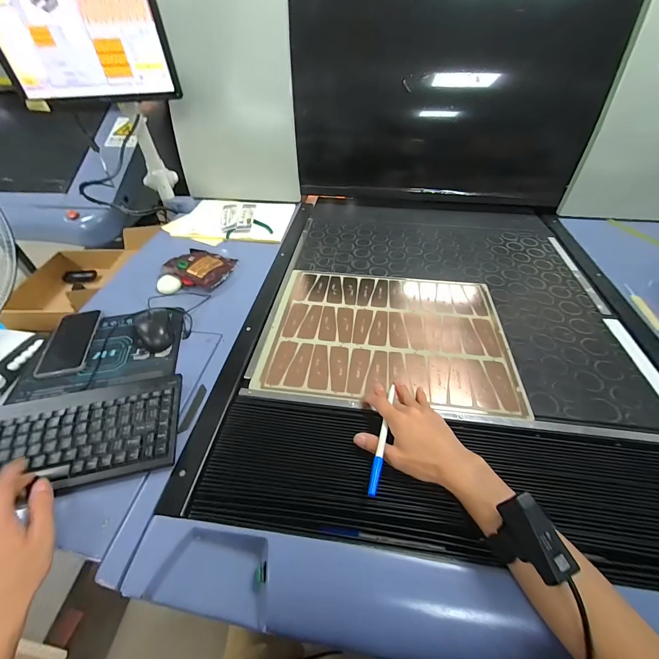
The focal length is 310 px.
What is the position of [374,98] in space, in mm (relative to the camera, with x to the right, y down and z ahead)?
(198, -1028, 1399)

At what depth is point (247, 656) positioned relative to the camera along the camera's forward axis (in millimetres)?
505

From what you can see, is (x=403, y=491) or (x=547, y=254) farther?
(x=547, y=254)

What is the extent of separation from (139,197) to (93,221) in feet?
0.76

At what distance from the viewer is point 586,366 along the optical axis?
1.803 ft

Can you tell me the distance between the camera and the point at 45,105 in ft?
2.59

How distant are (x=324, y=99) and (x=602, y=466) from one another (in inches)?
65.29

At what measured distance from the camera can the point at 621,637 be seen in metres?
0.26

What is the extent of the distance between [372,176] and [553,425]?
1484 mm

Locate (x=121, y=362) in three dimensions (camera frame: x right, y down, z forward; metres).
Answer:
(-0.372, 0.060, 0.564)

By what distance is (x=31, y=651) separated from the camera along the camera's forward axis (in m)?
0.47

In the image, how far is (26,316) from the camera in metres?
1.09

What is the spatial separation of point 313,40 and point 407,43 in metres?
0.38

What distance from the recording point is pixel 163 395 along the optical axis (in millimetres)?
481

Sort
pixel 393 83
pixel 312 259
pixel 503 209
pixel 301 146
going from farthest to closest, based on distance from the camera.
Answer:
pixel 301 146
pixel 393 83
pixel 503 209
pixel 312 259

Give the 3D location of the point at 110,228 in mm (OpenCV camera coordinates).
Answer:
(-1038, -479, 1491)

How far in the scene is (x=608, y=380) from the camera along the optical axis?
543mm

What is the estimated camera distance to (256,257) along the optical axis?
81.4 cm

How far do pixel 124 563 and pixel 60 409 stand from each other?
24.5 centimetres

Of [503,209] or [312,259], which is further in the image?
[503,209]

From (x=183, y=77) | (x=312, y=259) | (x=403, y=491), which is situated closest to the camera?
(x=403, y=491)

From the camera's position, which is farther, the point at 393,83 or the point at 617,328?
the point at 393,83

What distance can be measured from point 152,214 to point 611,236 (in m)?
1.83
